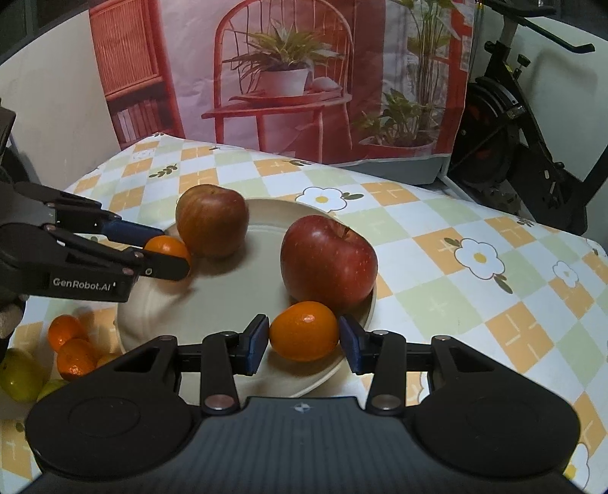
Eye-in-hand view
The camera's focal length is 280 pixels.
Q: What's the distance from my viewpoint to the spot at (423, 382)?
A: 0.158 metres
Q: Determine the distance from the spot at (327, 106) to the spot at (235, 157).
A: 0.534 metres
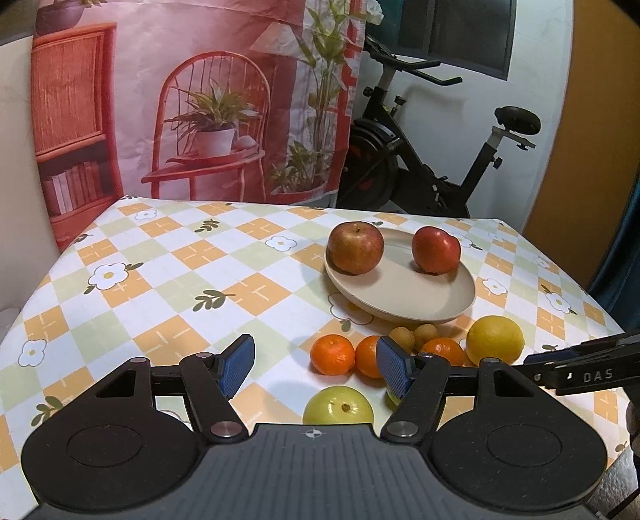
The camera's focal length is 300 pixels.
Q: What's the distance from my viewpoint to the spot at (269, 160)?
A: 1.026 metres
Q: Determine the distance from the spot at (103, 109) to the spot at (265, 294).
A: 0.622 metres
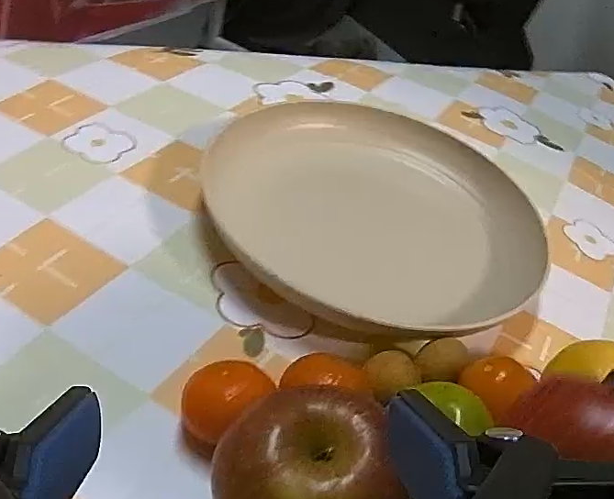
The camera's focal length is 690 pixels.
Q: What's the distance from my viewpoint to the spot at (207, 26)?
A: 1.396 metres
Q: Determine the distance from the spot at (207, 26) to the spot at (503, 381).
A: 1.278 metres
